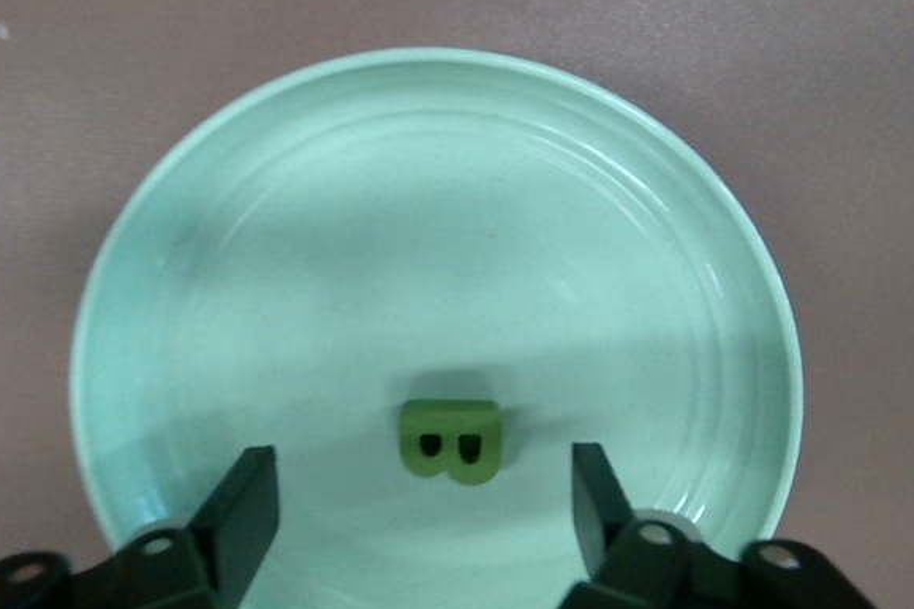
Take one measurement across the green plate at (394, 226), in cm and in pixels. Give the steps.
Physical span: about 19.0 cm
Opposite edges: (76, 333), (794, 333)
Apparent span = 794 - 76 = 718 px
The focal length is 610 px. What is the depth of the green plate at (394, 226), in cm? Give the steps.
Depth = focal length * physical span / apparent span = 610 * 19.0 / 718 = 16.1 cm
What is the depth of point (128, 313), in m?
0.170
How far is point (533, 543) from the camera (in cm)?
19.5
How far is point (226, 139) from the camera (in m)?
0.159
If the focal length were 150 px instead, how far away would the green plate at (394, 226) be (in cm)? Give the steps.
Depth = focal length * physical span / apparent span = 150 * 19.0 / 718 = 4.0 cm
